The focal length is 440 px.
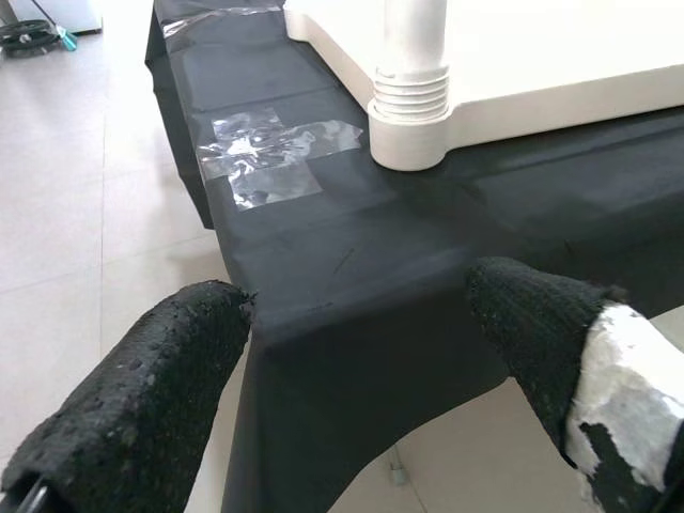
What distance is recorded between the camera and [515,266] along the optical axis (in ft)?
0.30

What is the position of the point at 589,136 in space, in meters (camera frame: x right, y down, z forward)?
(0.166, -0.083, 0.296)

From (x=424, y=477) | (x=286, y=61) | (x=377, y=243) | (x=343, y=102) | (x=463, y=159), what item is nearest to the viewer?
(x=377, y=243)

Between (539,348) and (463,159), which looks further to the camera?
(463,159)

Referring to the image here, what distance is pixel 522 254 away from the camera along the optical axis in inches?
8.40

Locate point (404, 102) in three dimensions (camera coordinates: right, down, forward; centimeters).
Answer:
(3.5, -9.3, 26.0)

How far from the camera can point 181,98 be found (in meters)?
0.42

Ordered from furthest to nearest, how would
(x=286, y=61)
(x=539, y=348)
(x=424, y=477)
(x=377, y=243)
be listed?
1. (x=424, y=477)
2. (x=286, y=61)
3. (x=377, y=243)
4. (x=539, y=348)

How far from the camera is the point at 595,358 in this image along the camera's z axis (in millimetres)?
65

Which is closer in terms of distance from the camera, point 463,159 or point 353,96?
point 463,159

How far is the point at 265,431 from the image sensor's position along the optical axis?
20.6cm

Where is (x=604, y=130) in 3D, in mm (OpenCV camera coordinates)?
(179, -88, 301)

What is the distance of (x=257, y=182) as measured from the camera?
0.917ft

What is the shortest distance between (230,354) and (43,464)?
0.142 feet

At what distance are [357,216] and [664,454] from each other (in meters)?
0.20

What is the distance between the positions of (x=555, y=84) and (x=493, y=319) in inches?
10.14

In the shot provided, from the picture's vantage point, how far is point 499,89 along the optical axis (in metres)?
0.29

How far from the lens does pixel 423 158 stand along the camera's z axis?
0.891ft

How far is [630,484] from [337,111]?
33.1 cm

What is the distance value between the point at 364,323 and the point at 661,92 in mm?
285

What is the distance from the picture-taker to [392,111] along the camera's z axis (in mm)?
266

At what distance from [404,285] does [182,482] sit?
0.14 meters
